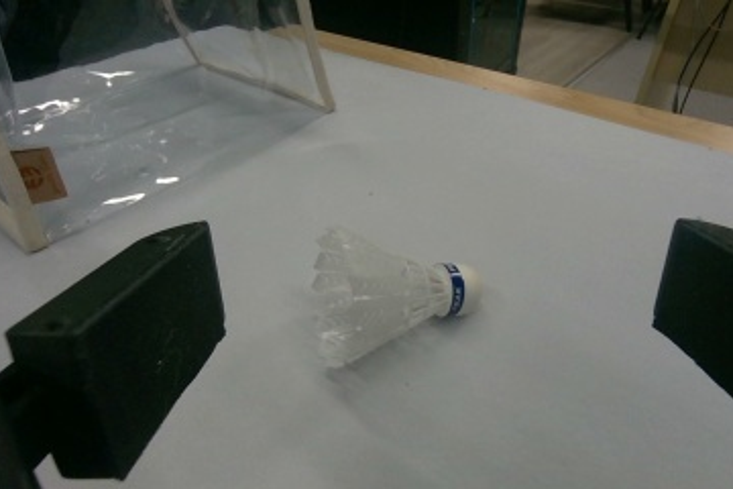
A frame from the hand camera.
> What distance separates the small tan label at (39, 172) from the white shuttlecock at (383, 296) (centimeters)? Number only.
21.9
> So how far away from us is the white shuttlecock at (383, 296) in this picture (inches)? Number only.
7.4
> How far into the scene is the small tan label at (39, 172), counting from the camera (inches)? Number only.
9.9
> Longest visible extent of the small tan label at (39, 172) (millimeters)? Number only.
31
